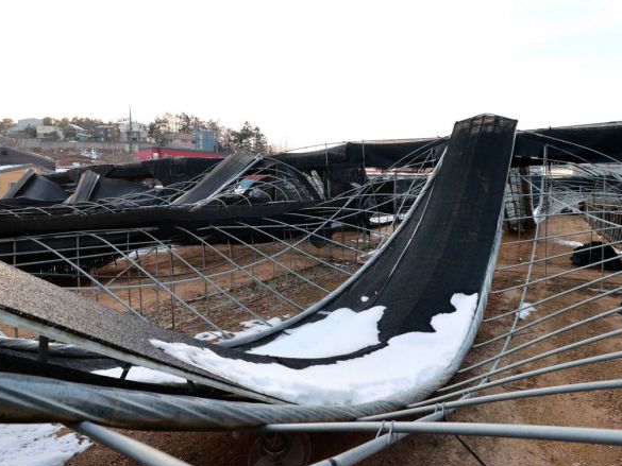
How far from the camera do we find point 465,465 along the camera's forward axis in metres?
2.78

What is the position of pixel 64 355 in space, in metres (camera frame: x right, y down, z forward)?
(-1.36, 0.67, 2.30)

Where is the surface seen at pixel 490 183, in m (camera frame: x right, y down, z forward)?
(2.77, -0.78, 6.31)

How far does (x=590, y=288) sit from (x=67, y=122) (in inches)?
3196

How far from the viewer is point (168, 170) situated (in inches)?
569

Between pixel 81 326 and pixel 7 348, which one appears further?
pixel 7 348

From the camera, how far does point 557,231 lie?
45.7 ft

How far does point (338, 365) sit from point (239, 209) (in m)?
3.81

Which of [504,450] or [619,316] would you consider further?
[619,316]

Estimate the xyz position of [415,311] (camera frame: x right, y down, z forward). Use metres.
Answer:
(1.06, 0.79, 4.19)

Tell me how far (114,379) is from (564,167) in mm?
8238

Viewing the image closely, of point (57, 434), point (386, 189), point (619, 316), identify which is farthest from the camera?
point (386, 189)

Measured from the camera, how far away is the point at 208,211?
5.86 meters

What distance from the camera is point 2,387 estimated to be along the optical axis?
3.62ft

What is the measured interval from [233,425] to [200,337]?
142 inches

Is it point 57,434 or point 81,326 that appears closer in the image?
point 81,326

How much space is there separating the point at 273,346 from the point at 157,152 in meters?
27.9

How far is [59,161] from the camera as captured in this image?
1497 inches

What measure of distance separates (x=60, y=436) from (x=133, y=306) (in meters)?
3.64

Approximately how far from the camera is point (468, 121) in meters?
7.75

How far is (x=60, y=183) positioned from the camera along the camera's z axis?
61.1ft

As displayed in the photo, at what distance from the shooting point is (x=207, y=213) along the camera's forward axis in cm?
583

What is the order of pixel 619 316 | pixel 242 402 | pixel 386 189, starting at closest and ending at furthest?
1. pixel 242 402
2. pixel 619 316
3. pixel 386 189
